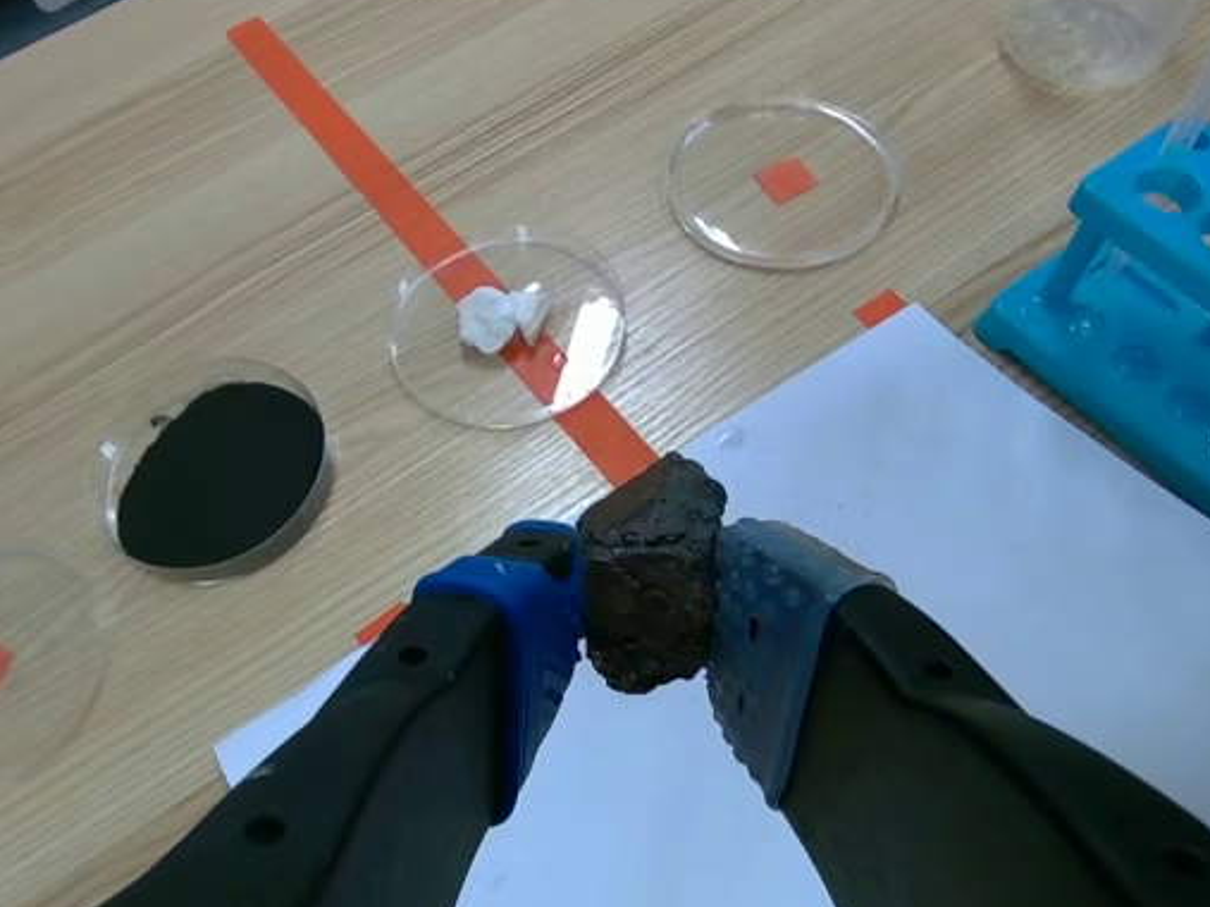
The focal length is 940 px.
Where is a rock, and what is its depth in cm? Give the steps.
Position in the image: (652, 535)
Edges: (589, 567), (715, 579)
Size in the image = sqrt((715 - 589)^2 + (579 - 567)^2) = 127 px
Actual size: about 1.9 cm
Depth = focal length * actual size / size in the image = 940 * 1.9 / 127 = 14.1 cm
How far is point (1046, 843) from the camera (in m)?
0.08
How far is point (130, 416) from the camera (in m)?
0.36
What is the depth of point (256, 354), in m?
0.37
